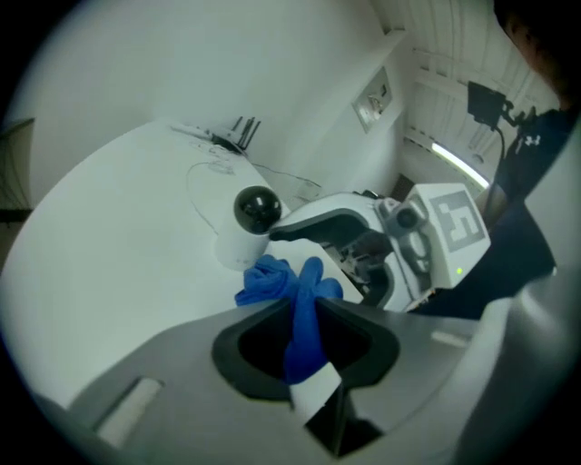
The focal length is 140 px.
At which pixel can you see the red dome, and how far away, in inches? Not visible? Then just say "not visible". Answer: not visible
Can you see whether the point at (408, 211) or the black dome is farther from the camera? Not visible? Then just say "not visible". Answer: The black dome, I'd say.
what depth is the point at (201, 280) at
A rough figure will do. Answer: Roughly 6 inches.
